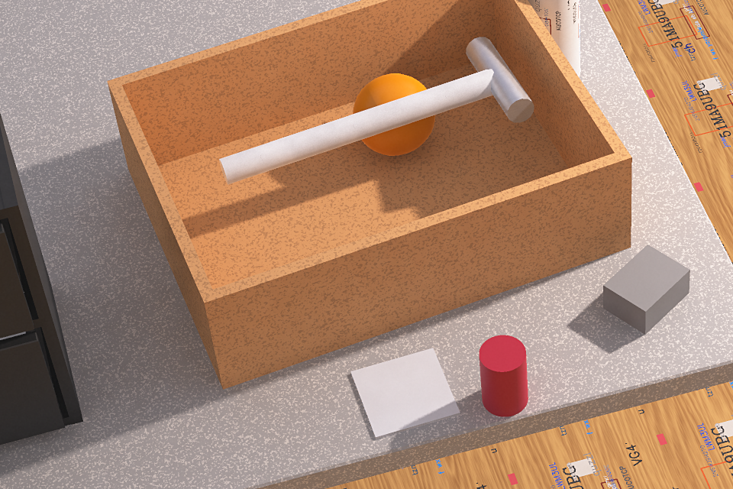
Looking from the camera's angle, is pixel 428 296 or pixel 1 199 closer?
pixel 1 199

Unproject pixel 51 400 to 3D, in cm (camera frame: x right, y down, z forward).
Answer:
(-27.2, 13.5, 185.6)

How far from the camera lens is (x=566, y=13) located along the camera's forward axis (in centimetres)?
205.3

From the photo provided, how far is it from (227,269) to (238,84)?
188 millimetres

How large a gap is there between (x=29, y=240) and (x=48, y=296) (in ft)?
0.396

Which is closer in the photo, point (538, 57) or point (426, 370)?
point (426, 370)

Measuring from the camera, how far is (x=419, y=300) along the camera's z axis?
192.9cm

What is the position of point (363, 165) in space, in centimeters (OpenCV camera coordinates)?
(-0.3, -7.7, 208.2)

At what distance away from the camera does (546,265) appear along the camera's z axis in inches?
77.18

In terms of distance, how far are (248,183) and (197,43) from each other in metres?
0.216

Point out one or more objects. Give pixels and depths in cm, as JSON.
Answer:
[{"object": "hammer", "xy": [392, 115], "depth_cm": 200.4}, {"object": "cylinder", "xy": [503, 375], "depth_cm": 182.6}]

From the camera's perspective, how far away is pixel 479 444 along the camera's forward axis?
6.170 feet

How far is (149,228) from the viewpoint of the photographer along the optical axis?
2055 millimetres

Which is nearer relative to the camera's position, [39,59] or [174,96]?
[174,96]

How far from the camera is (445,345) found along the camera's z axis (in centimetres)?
192.8

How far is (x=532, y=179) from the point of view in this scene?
2.051m

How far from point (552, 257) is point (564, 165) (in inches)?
5.41

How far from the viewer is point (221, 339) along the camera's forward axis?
6.128ft
